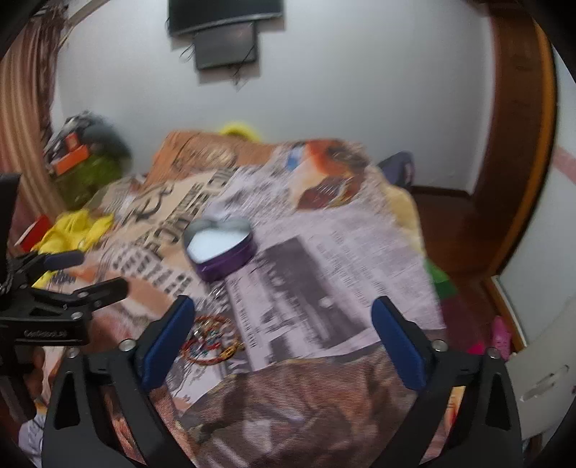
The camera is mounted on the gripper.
Between the surface at (267, 84) and the surface at (126, 165), the one lying at greater depth is the surface at (126, 165).
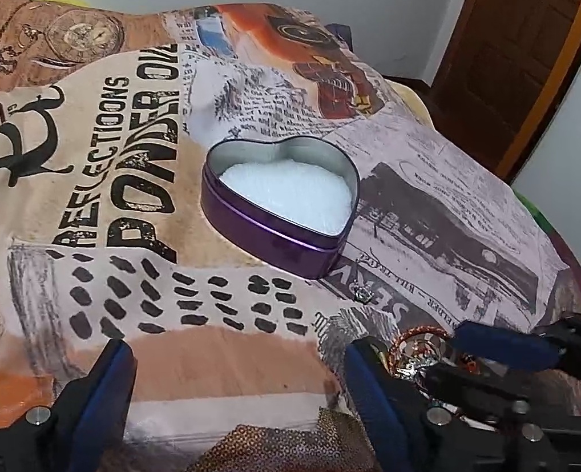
Between the surface at (141, 466) and the surface at (247, 22), the one lying at greater depth is the surface at (247, 22).
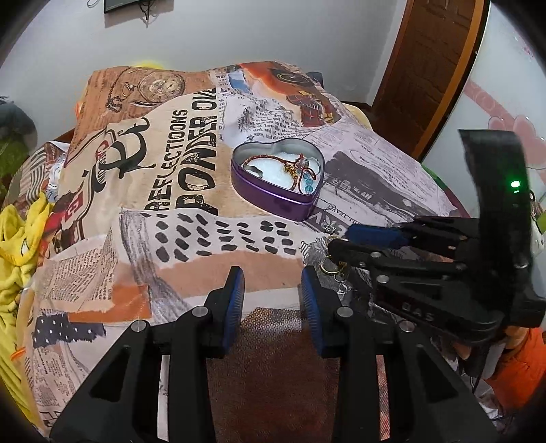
Between the surface at (308, 118) and the surface at (404, 296), the one lying at greater depth is the surface at (308, 118).
